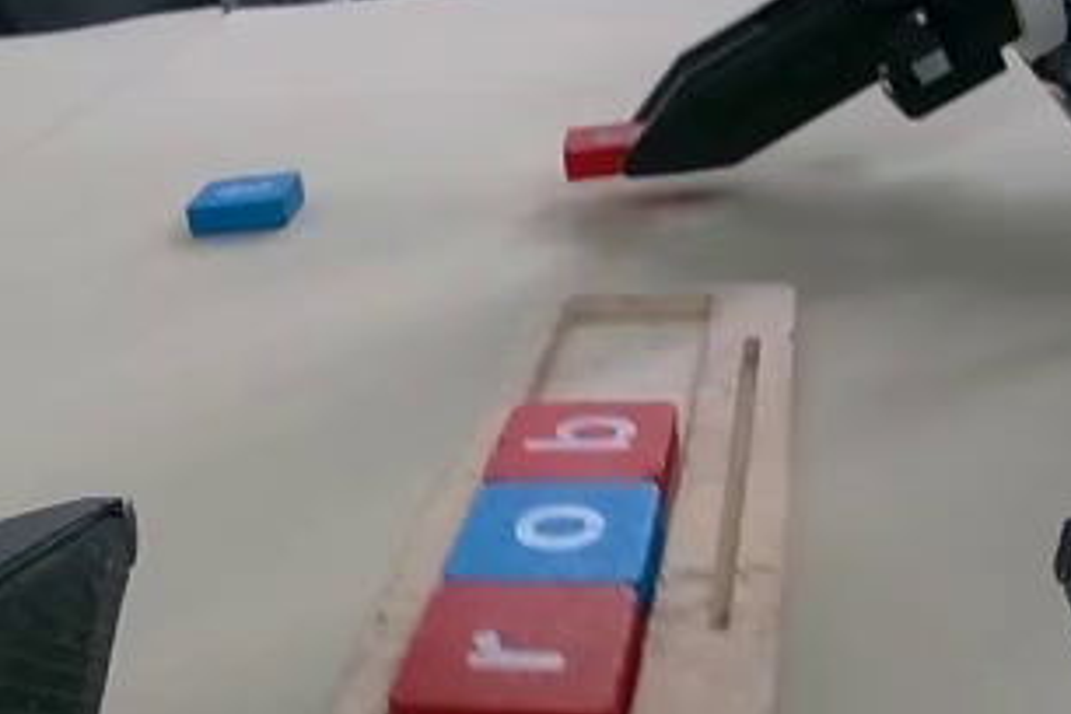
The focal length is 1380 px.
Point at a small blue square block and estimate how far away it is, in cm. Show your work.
Location: (526, 533)
Edge pixels: (467, 520), (661, 547)
Size in pixels = sqrt((661 - 467)**2 + (547 - 520)**2) = 196 px
Actual size ~ 3.2 cm
Distance = focal length * actual size / size in pixels = 1380 * 3.2 / 196 = 22.5 cm
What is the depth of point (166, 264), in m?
0.41
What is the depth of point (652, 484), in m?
0.22
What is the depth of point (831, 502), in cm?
24.9
